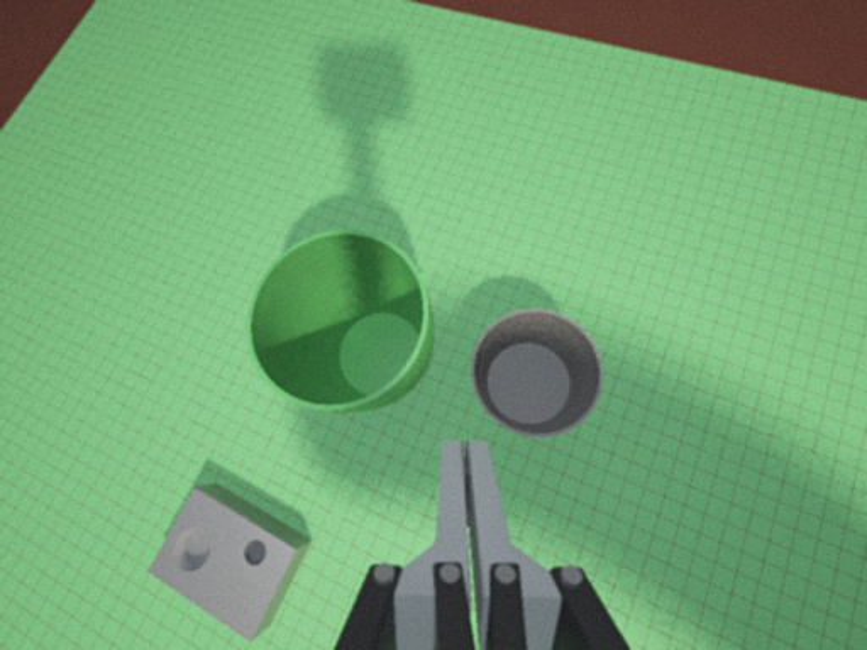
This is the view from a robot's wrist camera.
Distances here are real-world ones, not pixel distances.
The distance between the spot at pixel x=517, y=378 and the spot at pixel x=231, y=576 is 16.2 cm.
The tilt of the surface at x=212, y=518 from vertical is 90 degrees.
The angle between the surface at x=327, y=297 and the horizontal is 80 degrees.
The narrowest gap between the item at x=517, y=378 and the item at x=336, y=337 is 1.8 cm.
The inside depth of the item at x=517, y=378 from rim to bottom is 3.6 cm.
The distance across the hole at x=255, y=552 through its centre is 1.1 cm.
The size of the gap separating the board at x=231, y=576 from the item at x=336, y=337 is 6.7 cm.
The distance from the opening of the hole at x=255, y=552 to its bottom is 1.6 cm.
